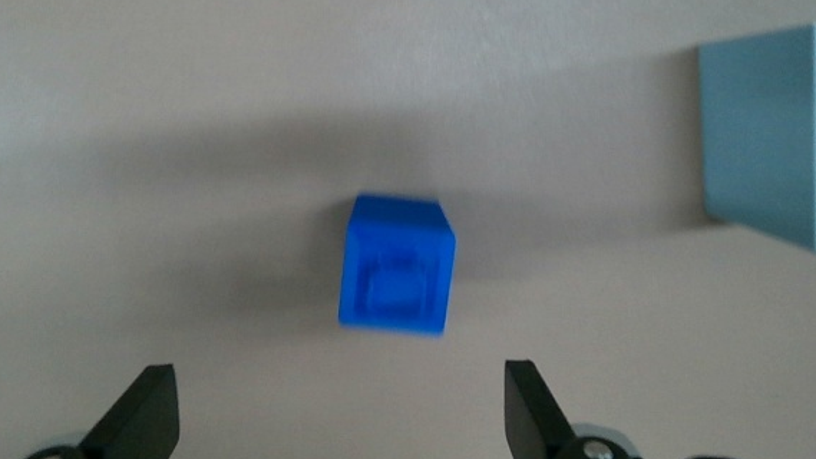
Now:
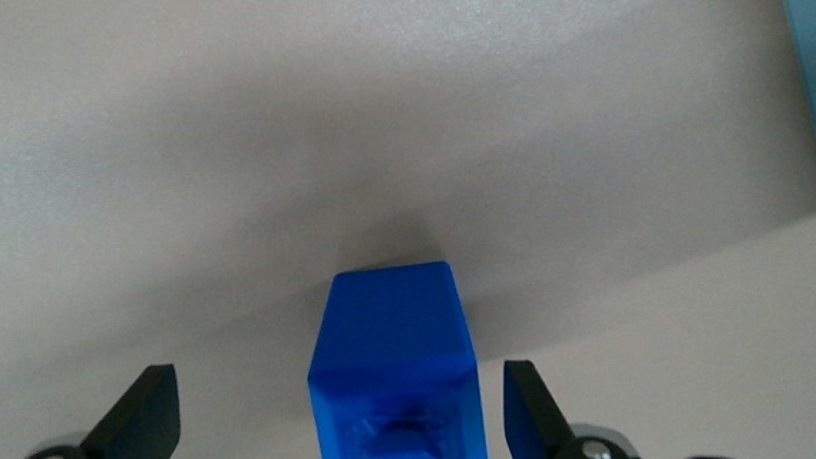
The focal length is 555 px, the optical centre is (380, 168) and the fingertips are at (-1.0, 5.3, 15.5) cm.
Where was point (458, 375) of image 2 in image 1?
[442, 243]
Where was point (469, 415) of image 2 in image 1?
[444, 271]
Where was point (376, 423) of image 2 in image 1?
[386, 260]
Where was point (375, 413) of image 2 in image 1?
[386, 255]
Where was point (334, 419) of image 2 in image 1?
[360, 253]
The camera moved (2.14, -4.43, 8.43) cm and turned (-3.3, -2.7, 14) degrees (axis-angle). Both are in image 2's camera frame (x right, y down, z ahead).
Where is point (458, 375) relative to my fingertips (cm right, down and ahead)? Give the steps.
Same point in image 1: (442, 243)
Lens distortion: small
Without the rotation = (442, 243) rotated by (3.3, 2.7, -14) degrees = (480, 191)
Shift in y = 191 - 375 = -184 px
Pixels from centre = 191 - 168 = 23 px
Depth = (focal length × move down - pixels from centre × move ahead) / shift = (555 × (-4.43) - 23 × 8.43) / (-184) = (-2458.65 - 193.89) / (-184) = -2652.54 / (-184) = 14.4 cm
Right of the camera = (x - centre x) × depth / focal length = (458 - 380) × 14.4 / 555 = 2.0 cm
Down from the camera = (y - centre y) × depth / focal length = (375 - 168) × 14.4 / 555 = 5.4 cm
Offset = (right, down, depth) - fingertips = (2.0, 5.4, 14.4) - (-1.0, 5.3, 15.5) = (3.0, 0.1, -1.1) cm
Between the fingers? maybe
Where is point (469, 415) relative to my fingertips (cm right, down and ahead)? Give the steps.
Same point in image 1: (444, 271)
Lens distortion: small
Without the rotation = (444, 271) rotated by (3.3, 2.7, -14) degrees = (489, 218)
Shift in y = 218 - 415 = -197 px
Pixels from centre = 218 - 168 = 50 px
Depth = (focal length × move down - pixels from centre × move ahead) / shift = (555 × (-4.43) - 50 × 8.43) / (-197) = (-2458.65 - 421.5) / (-197) = -2880.15 / (-197) = 14.6 cm
Right of the camera = (x - centre x) × depth / focal length = (469 - 380) × 14.6 / 555 = 2.3 cm
Down from the camera = (y - centre y) × depth / focal length = (415 - 168) × 14.6 / 555 = 6.5 cm
Offset = (right, down, depth) - fingertips = (2.3, 6.5, 14.6) - (-1.0, 5.3, 15.5) = (3.3, 1.2, -0.9) cm
Between the fingers? maybe
